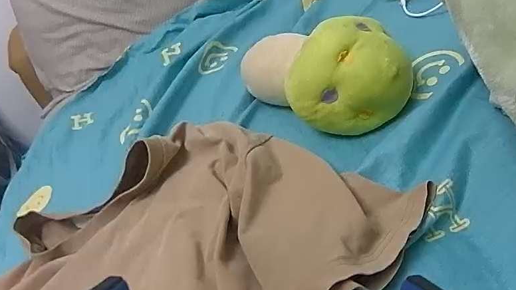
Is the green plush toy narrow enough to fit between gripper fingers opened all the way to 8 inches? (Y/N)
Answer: Y
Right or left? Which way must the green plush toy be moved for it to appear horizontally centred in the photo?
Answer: left
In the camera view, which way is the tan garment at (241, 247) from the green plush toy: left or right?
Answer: left
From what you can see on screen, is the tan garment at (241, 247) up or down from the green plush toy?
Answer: down
